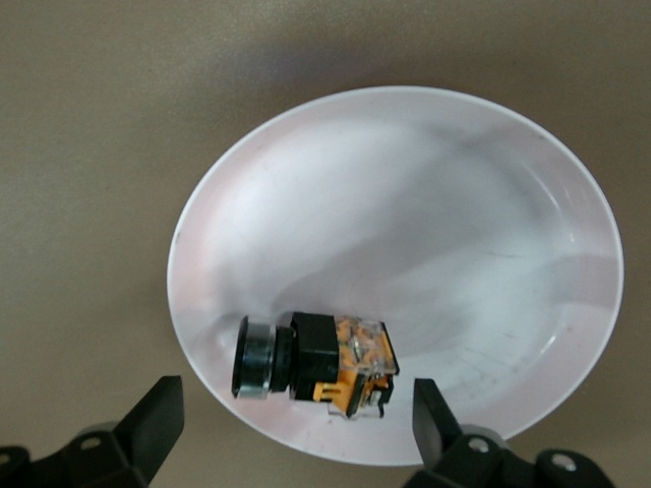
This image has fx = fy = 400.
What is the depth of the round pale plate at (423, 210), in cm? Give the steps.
Real span: about 18.2 cm
Edge pixels: (178, 336), (611, 211)
Span in pixels = sqrt((611 - 178)^2 + (336 - 211)^2) = 451 px
Depth = focal length * real span / span in pixels = 400 * 18.2 / 451 = 16.1 cm
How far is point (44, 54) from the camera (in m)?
0.147
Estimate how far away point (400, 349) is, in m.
0.193
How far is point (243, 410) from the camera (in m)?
0.197
